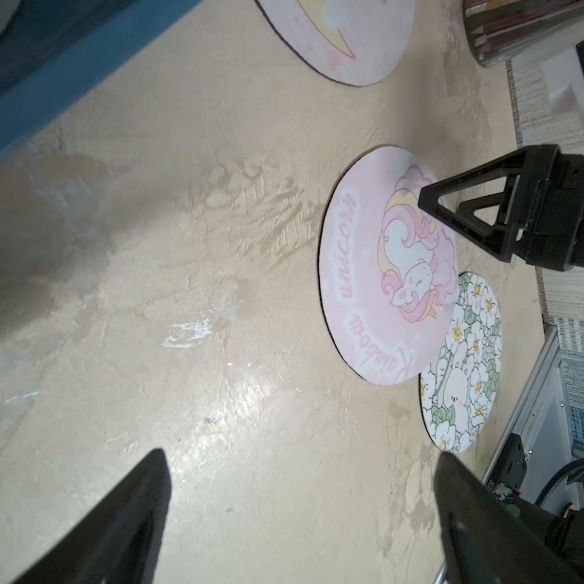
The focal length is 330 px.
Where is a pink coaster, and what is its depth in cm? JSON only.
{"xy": [389, 268], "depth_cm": 25.3}
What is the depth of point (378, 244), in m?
0.243
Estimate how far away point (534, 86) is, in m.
0.393
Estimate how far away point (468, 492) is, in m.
0.077
